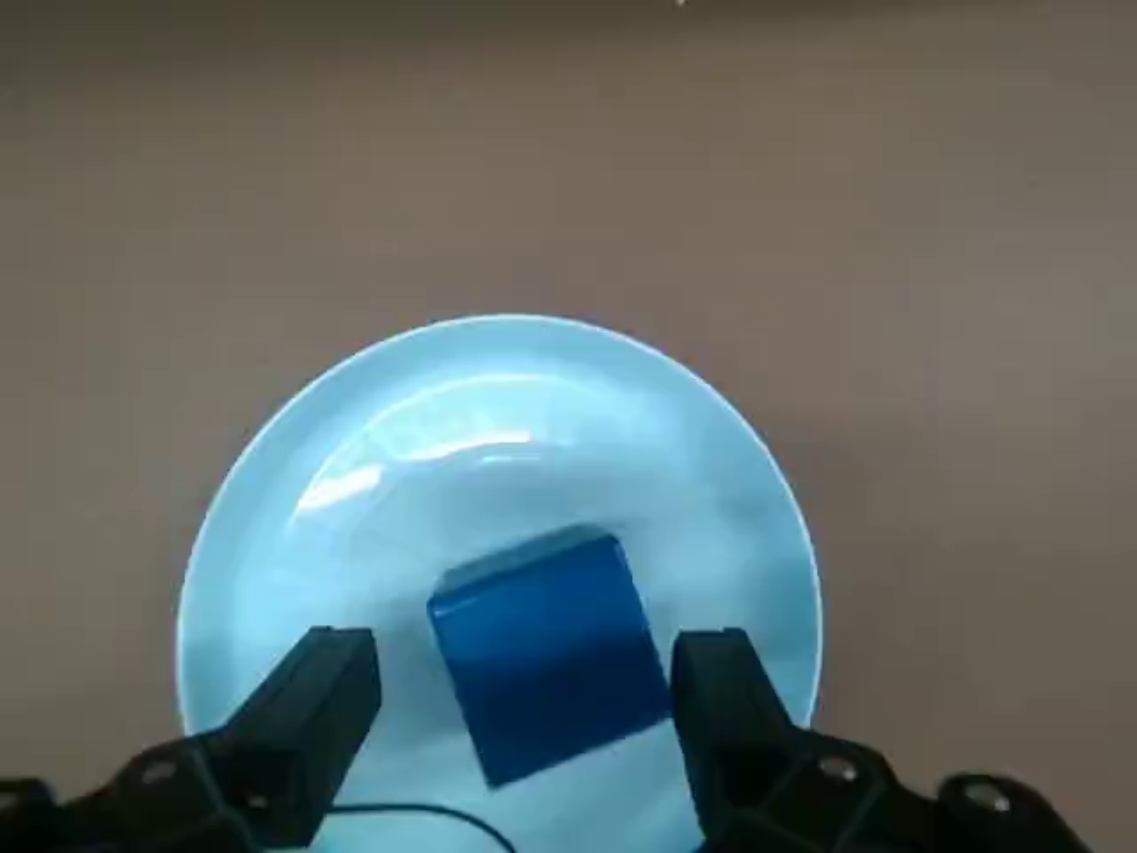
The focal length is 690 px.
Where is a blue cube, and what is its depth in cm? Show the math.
Location: (542, 635)
Opposite edges: (454, 684), (645, 618)
Apparent span = √((645 - 454)² + (684 - 618)²) = 202 px
Physical span ≈ 5.1 cm
Distance = focal length · physical span / apparent span = 690 · 5.1 / 202 = 17.4 cm
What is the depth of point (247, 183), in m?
0.211
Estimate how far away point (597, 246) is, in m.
0.224
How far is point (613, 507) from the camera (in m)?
0.216
